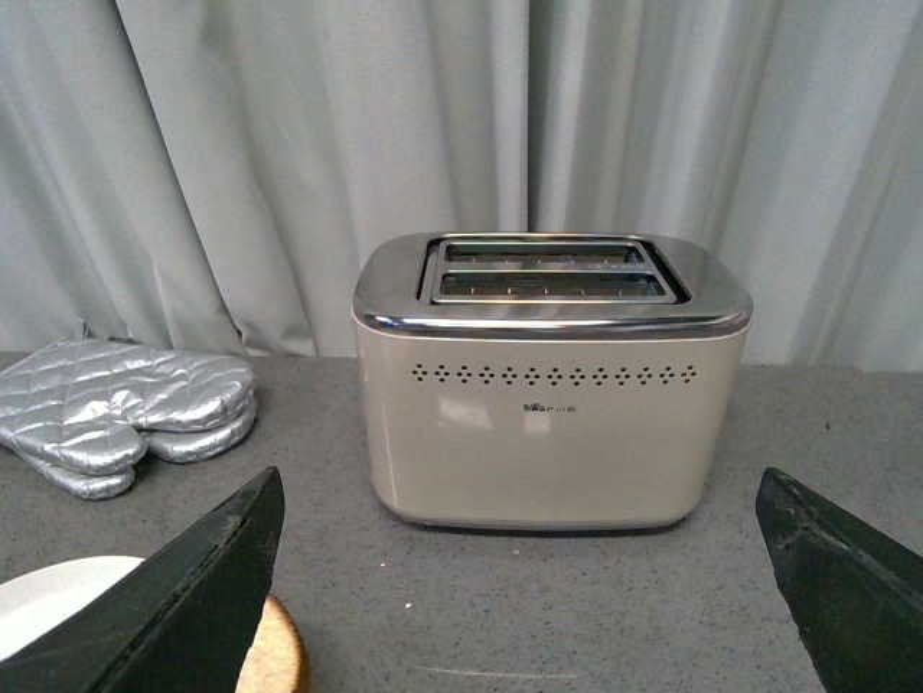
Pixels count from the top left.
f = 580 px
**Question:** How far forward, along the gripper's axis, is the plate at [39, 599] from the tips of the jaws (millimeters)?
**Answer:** 157

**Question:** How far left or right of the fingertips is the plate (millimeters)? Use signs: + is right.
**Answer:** -277

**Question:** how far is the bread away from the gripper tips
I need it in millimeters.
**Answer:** 276

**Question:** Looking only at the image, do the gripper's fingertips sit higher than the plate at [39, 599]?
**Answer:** yes

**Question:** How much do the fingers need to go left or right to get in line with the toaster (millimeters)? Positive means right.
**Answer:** +43

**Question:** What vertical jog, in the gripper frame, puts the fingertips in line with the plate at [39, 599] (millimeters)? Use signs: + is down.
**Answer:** +247

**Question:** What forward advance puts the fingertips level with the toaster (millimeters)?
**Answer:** 210

